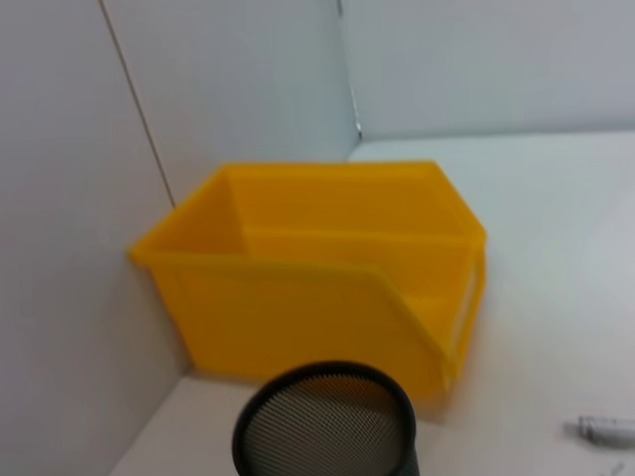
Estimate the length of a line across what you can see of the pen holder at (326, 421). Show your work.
True size ≈ 8.1 cm
Opposite edges: (238, 418), (414, 418)
Apparent size = 414 − 238 = 176 px
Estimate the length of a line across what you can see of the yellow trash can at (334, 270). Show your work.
True size ≈ 24.6 cm
Opposite edges: (141, 238), (482, 295)
Apparent size = √((482 − 141)² + (295 − 238)²) = 346 px
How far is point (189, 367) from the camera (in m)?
0.48
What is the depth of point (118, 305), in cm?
40.9
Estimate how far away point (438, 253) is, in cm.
45.9
